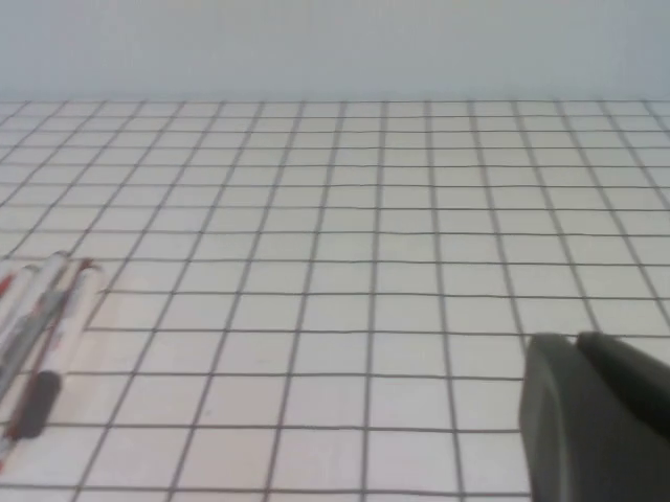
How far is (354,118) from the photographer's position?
70.0 cm

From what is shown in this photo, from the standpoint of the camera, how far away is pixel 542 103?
0.713 m

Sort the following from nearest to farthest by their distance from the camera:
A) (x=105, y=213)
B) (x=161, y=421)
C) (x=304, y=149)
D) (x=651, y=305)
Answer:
(x=161, y=421) < (x=651, y=305) < (x=105, y=213) < (x=304, y=149)

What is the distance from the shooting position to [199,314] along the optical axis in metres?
0.434

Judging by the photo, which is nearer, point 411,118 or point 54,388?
point 54,388

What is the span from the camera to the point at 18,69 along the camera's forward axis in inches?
30.40

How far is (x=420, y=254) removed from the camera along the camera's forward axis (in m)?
0.481

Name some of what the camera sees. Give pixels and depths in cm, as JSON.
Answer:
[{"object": "pens", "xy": [37, 325], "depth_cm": 42.7}]

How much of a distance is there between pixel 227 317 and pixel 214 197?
0.171 meters

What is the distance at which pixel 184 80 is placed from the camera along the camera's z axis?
0.750m

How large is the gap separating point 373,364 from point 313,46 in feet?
1.461

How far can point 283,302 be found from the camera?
1.445 ft

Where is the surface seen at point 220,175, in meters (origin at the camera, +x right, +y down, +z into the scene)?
(-0.101, -0.079, 0.602)

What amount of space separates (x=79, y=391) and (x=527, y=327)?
28.0 centimetres

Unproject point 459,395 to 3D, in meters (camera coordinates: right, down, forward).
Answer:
(0.076, 0.079, 0.364)

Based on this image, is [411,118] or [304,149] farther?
[411,118]

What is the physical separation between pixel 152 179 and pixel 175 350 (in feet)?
0.817

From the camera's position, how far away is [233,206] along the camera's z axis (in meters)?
0.553
